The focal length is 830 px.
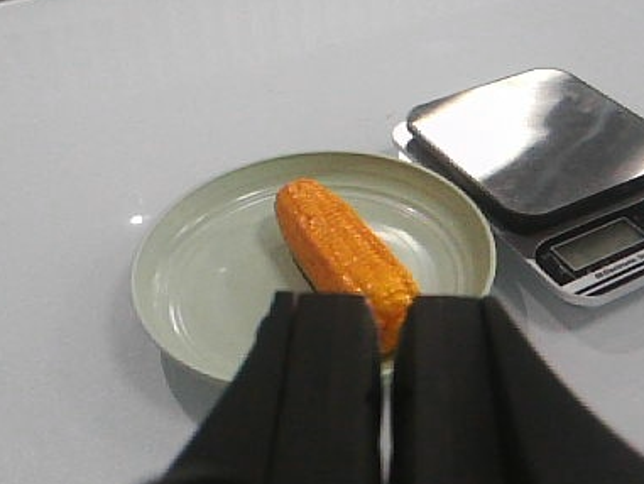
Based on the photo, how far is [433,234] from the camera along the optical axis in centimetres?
48.8

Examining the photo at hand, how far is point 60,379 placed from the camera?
44.0 cm

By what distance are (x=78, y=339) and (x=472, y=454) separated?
0.403 metres

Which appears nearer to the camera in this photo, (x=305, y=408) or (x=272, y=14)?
(x=305, y=408)

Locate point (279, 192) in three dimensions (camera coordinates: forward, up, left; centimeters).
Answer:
(48.3, 2.9, 2.4)

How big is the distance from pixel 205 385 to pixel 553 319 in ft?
0.606

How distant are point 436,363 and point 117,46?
2.297 feet

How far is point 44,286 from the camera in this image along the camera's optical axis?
497 mm

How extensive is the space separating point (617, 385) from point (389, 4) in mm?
486

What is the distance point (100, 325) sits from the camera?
0.467 metres

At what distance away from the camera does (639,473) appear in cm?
7.5

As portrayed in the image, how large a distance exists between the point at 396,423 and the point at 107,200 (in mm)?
492

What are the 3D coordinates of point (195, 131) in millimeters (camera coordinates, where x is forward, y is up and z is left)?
(622, 83, 94)

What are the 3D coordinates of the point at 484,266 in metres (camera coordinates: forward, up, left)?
(0.442, -0.013, -0.087)

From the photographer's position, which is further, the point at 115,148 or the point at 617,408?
the point at 115,148

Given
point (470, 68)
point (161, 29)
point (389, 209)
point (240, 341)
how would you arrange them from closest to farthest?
point (240, 341) < point (389, 209) < point (470, 68) < point (161, 29)

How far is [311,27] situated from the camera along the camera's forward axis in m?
0.752

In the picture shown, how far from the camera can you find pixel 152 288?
45.7cm

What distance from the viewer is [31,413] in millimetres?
426

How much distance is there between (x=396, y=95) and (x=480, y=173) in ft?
0.576

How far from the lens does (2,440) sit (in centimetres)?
41.6

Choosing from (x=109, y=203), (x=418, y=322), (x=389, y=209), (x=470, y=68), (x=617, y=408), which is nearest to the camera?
(x=418, y=322)

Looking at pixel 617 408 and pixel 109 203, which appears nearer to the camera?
pixel 617 408
